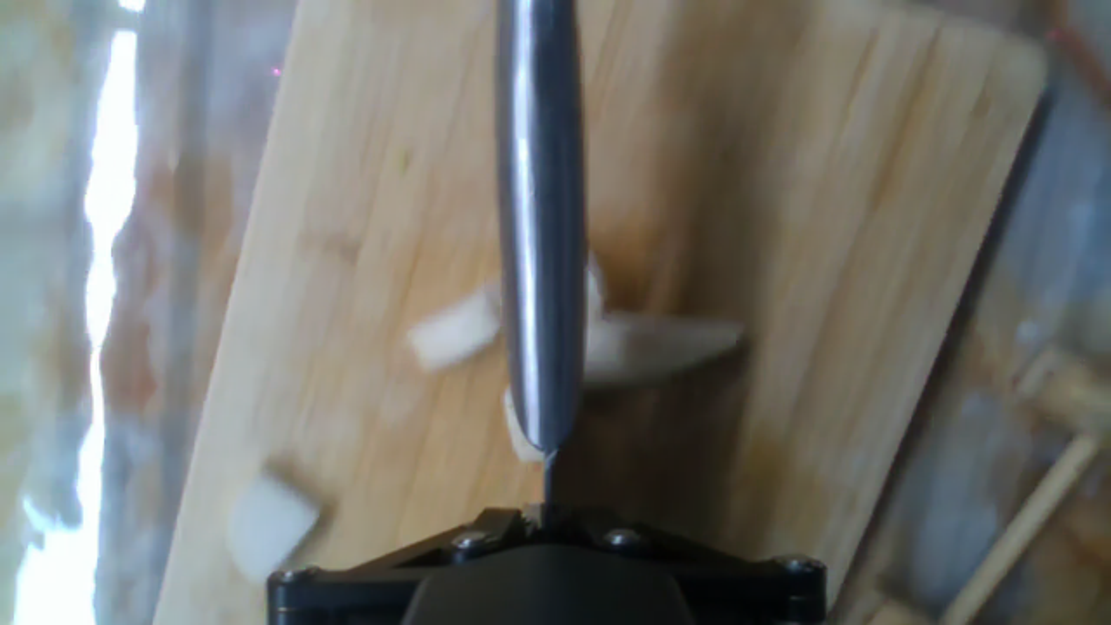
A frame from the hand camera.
The white radish @ (275, 514) is where the wooden cutting board @ (808, 124) has to end up. Which way does it move, left or right?

left

If the robot picked up the white radish @ (275, 514), which way would it have to carry it in the image to reach the wooden cutting board @ (808, 124), down or up?

up

Would the white radish @ (275, 514) be too wide to fit between fingers spread 0.06 m apart? (Y/N)

N

